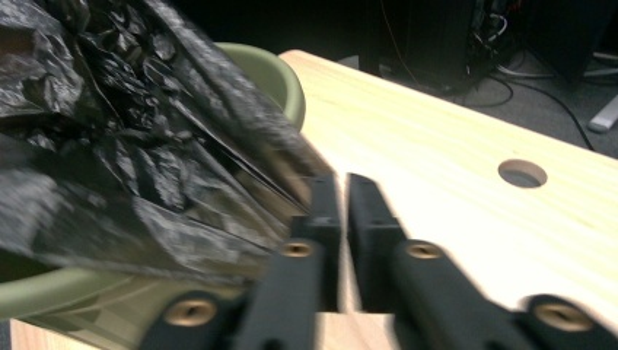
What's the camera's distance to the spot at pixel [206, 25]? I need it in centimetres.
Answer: approximately 115.4 centimetres
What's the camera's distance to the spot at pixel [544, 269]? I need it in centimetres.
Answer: approximately 28.3 centimetres
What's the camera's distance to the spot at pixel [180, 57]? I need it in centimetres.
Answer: approximately 16.0 centimetres
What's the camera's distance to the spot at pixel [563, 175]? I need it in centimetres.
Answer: approximately 35.8 centimetres
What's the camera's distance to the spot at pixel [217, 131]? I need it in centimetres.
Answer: approximately 13.8 centimetres
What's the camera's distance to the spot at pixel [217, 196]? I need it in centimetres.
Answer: approximately 12.3 centimetres
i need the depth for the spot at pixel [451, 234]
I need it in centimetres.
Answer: approximately 32.3 centimetres
